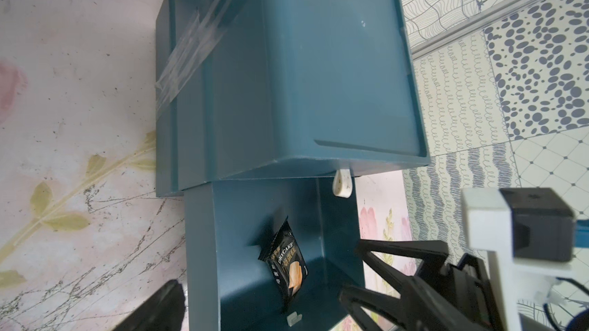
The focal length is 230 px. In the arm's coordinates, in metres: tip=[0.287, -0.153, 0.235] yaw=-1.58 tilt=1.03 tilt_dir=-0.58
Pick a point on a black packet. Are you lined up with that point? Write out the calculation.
Black packet: pixel (281, 254)
Going straight down, the gripper lands at: (204, 274)
Gap right in the image ≈ 0.104 m
Gap up in the image ≈ 0.009 m
Image right, in the arm's axes = (cos(yaw), sin(yaw)) = (cos(-1.58), sin(-1.58)) = (-0.009, -1.000)
Image up, in the arm's axes = (-sin(yaw), cos(yaw)) = (1.000, -0.009)
Move = gap right · image right + gap up · image up = 0.104 · (-0.009, -1.000) + 0.009 · (1.000, -0.009) = (0.008, -0.104) m
Target = tip + move = (0.287, -0.153) + (0.008, -0.104) = (0.295, -0.257) m
Distance to move = √(0.008² + (-0.104)²) = 0.104 m
Lined up (within 0.02 m)? 0.104 ≥ 0.02, so no
